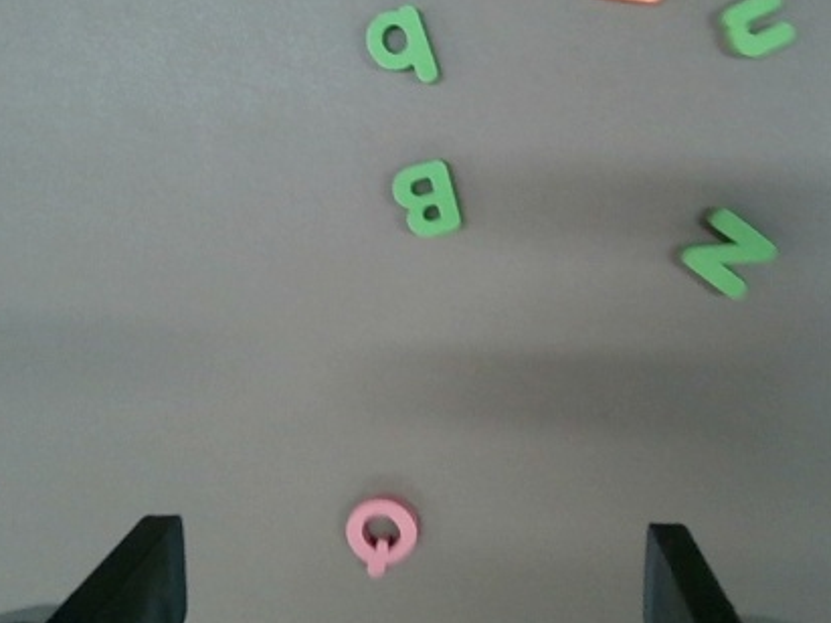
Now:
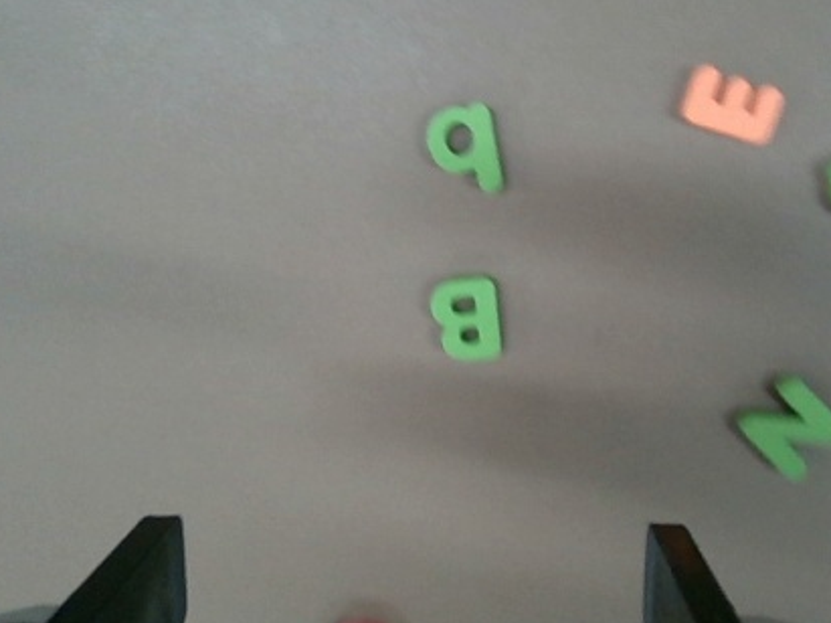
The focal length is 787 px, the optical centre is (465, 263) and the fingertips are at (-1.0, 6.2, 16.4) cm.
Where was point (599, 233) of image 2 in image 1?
[530, 105]
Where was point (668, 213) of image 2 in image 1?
[587, 78]
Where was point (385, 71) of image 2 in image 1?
out of view
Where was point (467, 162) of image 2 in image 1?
[404, 59]
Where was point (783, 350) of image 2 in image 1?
[708, 186]
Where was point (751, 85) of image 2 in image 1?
out of view
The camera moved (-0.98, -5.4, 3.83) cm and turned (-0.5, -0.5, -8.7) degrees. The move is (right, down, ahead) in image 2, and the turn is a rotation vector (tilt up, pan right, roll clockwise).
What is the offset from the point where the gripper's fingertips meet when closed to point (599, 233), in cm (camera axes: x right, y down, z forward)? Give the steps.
In image 1: (530, 105)
Lens distortion: small
With the camera's turn undone = (530, 105) rotated by (0.5, 0.5, 8.7) degrees = (561, 110)
Disparity in y = 110 - 233 = -123 px
Pixels from centre = 110 - 263 = -153 px
Depth = (focal length · move down - pixels from centre · move ahead) / disparity = (787 · (-5.4) - (-153) · 3.83) / (-123) = (-4249.8 - (-585.99)) / (-123) = -3663.81 / (-123) = 29.8 cm
Right of the camera = (x - centre x) · depth / focal length = (599 - 465) · 29.8 / 787 = 5.1 cm
Down from the camera = (y - centre y) · depth / focal length = (233 - 263) · 29.8 / 787 = -1.1 cm
Offset = (right, down, depth) - fingertips = (5.1, -1.1, 29.8) - (-1.0, 6.2, 16.4) = (6.1, -7.3, 13.4) cm
Between the fingers? no
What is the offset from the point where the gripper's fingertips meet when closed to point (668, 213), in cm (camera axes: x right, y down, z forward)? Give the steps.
In image 1: (587, 78)
Lens distortion: small
With the camera's turn undone = (587, 78) rotated by (0.5, 0.5, 8.7) degrees = (621, 92)
Disparity in y = 92 - 213 = -121 px
Pixels from centre = 92 - 263 = -171 px
Depth = (focal length · move down - pixels from centre · move ahead) / disparity = (787 · (-5.4) - (-171) · 3.83) / (-121) = (-4249.8 - (-654.93)) / (-121) = -3594.87 / (-121) = 29.7 cm
Right of the camera = (x - centre x) · depth / focal length = (668 - 465) · 29.7 / 787 = 7.7 cm
Down from the camera = (y - centre y) · depth / focal length = (213 - 263) · 29.7 / 787 = -1.9 cm
Offset = (right, down, depth) - fingertips = (7.7, -1.9, 29.7) - (-1.0, 6.2, 16.4) = (8.7, -8.1, 13.3) cm
Between the fingers? no
